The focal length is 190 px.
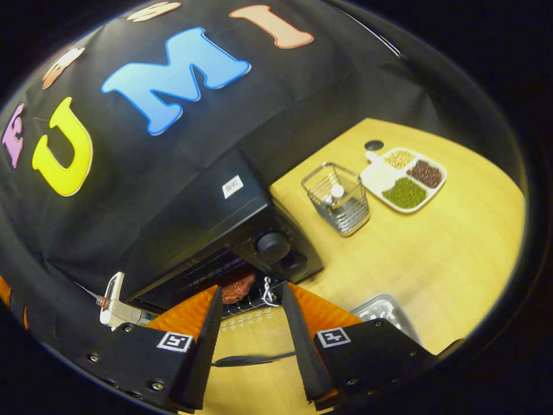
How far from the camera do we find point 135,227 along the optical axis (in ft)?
1.458

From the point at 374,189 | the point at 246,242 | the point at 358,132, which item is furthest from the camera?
the point at 358,132

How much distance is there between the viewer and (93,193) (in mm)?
338

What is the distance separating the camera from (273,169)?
1.664ft

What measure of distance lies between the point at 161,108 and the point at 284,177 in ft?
1.313

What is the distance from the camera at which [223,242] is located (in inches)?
6.90

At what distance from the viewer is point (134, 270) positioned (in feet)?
0.780

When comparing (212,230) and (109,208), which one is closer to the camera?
(212,230)

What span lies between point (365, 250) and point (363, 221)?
56 mm

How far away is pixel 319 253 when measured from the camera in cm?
31.0

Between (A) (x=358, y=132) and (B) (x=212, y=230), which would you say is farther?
(A) (x=358, y=132)

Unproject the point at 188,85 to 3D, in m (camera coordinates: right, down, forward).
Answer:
(-0.202, -0.353, 0.324)

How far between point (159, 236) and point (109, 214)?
32.9 cm

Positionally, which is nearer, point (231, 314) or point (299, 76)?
point (231, 314)

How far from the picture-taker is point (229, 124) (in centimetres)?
41.4

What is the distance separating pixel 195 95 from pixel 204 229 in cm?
39.6

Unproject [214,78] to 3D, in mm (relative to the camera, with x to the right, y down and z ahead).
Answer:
(-137, -376, 338)

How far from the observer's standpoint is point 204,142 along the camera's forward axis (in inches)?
16.35

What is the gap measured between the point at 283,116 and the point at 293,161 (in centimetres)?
14.6

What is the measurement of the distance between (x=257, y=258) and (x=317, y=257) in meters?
0.098

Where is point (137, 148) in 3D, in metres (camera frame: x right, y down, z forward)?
(-0.346, -0.179, 0.352)

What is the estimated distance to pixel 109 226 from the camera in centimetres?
40.0

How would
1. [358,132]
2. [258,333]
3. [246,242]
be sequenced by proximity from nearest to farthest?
[246,242]
[258,333]
[358,132]
